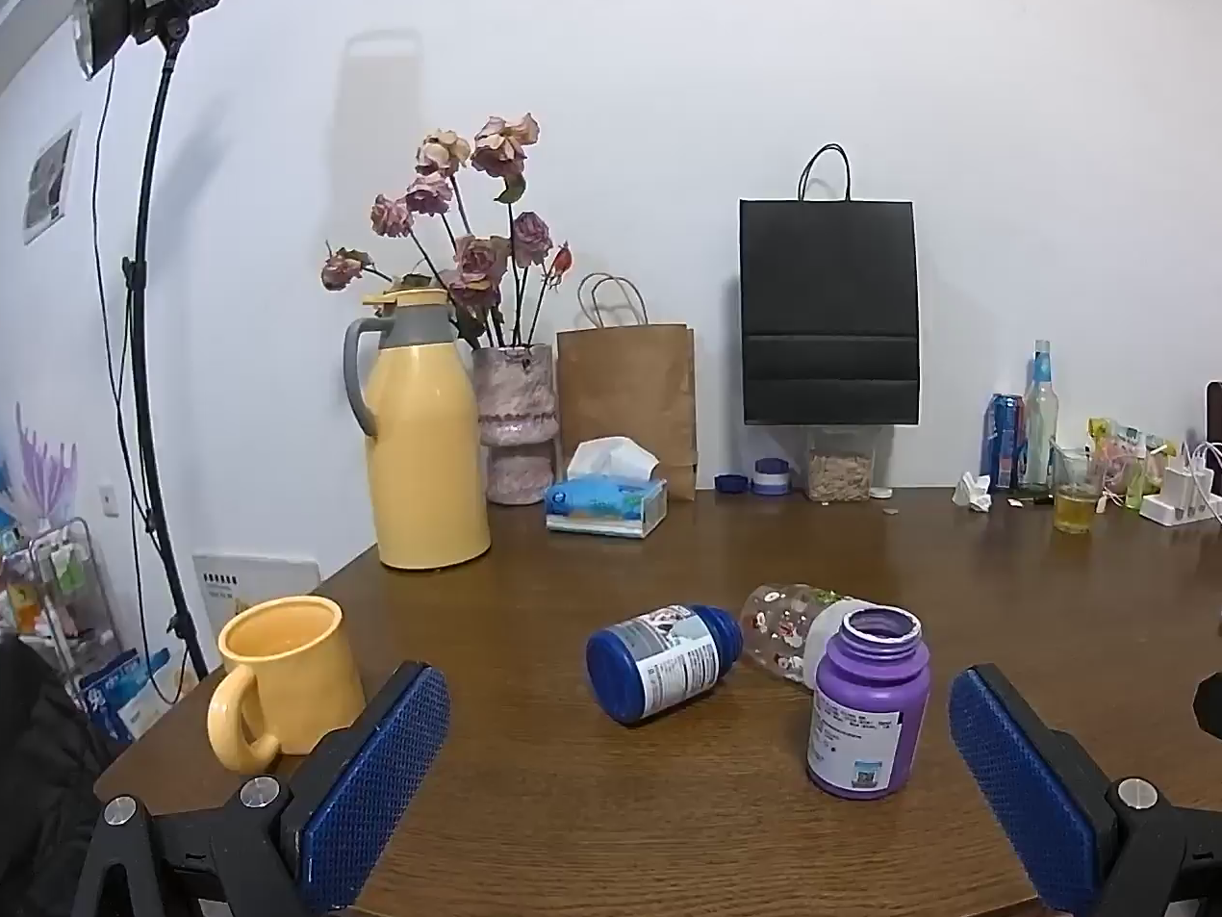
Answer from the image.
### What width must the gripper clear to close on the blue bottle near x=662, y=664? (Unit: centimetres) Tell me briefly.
The blue bottle near x=662, y=664 is approximately 6.3 centimetres in width.

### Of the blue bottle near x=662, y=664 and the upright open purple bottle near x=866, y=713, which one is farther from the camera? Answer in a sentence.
Of the pair the upright open purple bottle near x=866, y=713 and the blue bottle near x=662, y=664, the one farther out is the blue bottle.

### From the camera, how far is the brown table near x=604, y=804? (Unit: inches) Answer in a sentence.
The distance from the camera to the brown table near x=604, y=804 is 11.3 inches.

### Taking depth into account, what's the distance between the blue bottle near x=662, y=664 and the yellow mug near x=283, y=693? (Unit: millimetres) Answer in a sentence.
The distance separating the blue bottle near x=662, y=664 and the yellow mug near x=283, y=693 is roughly 240 millimetres.

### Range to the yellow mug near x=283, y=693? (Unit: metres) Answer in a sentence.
From the viewpoint of this photo, the yellow mug near x=283, y=693 is 0.281 metres away.

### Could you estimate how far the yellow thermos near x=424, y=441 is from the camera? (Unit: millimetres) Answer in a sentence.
The range from the camera to the yellow thermos near x=424, y=441 is 576 millimetres.

